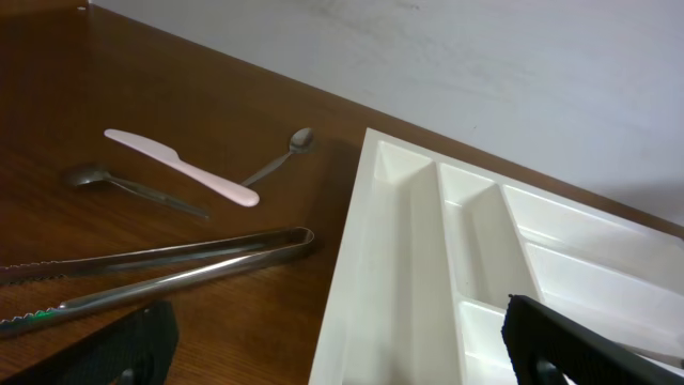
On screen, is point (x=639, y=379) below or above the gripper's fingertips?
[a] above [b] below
b
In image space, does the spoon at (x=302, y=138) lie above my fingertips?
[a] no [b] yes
b
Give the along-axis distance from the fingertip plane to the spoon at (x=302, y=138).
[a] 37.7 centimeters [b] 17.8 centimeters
a
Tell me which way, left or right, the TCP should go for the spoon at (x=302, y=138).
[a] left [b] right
a
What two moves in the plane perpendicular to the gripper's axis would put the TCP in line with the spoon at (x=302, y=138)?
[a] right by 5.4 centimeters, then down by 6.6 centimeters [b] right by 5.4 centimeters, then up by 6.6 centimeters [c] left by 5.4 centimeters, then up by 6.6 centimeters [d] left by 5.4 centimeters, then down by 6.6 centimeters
d
